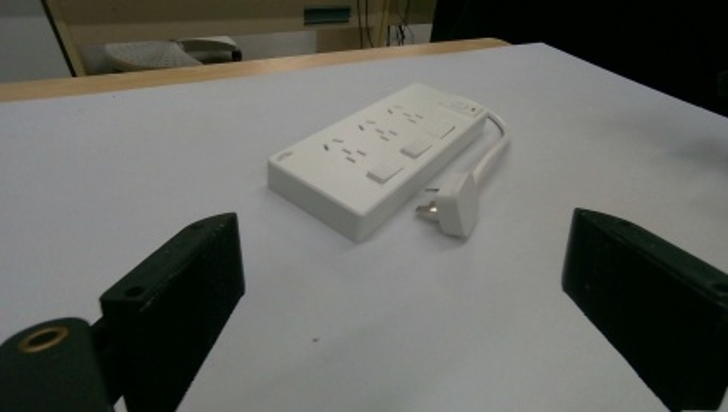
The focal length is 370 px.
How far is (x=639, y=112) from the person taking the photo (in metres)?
0.473

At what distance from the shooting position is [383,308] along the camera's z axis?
0.687 ft

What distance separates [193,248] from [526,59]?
0.634 meters

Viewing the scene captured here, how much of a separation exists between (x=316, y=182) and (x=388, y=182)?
0.161 ft

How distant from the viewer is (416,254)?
242mm

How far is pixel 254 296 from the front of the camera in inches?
8.11

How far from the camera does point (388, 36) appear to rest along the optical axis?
1679 millimetres

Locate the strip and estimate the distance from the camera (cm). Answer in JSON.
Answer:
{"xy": [378, 155], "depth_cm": 27.9}

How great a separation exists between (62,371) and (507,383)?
18.6cm

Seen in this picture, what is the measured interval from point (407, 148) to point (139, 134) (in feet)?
0.730

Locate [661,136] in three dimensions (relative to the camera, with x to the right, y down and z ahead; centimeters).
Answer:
(34.4, -8.1, 42.8)

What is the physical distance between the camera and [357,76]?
0.452 meters

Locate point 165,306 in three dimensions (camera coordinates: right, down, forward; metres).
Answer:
(-0.035, 0.018, 0.066)

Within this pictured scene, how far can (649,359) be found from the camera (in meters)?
0.073

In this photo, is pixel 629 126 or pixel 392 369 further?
pixel 629 126

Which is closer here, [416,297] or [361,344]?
[361,344]

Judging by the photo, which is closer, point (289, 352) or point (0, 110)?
point (289, 352)

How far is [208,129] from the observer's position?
12.83 inches
